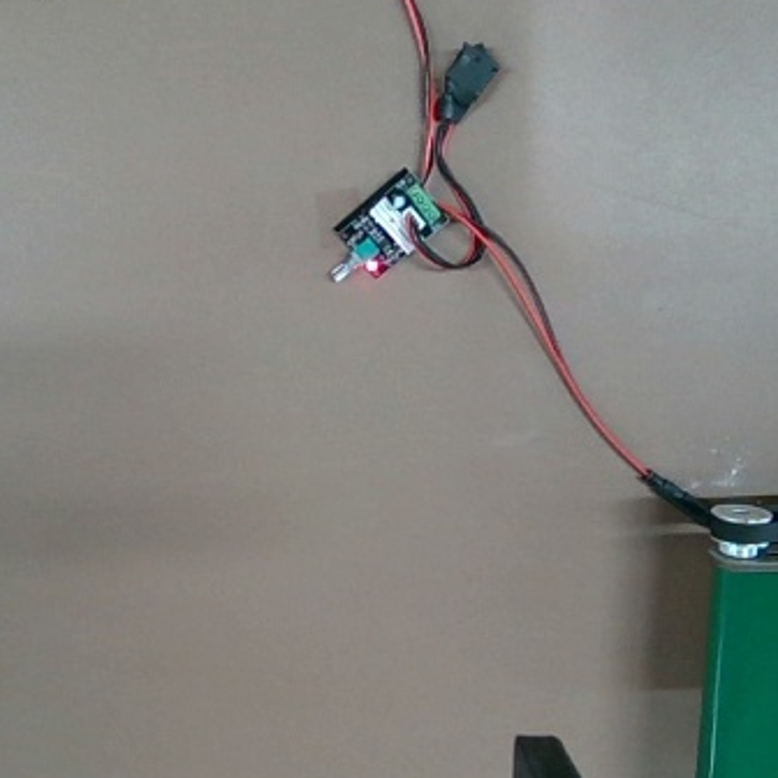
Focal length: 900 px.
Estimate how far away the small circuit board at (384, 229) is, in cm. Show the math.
True size ≈ 6.5 cm
Endpoints: (333, 274), (428, 192)
Size in the image = √((428 - 333)² + (274 - 192)²) = 125 px
Depth = focal length × true size / size in the image = 900 × 6.5 / 125 = 46.8 cm
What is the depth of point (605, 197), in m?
0.473
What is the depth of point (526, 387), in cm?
49.3
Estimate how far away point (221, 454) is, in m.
0.505
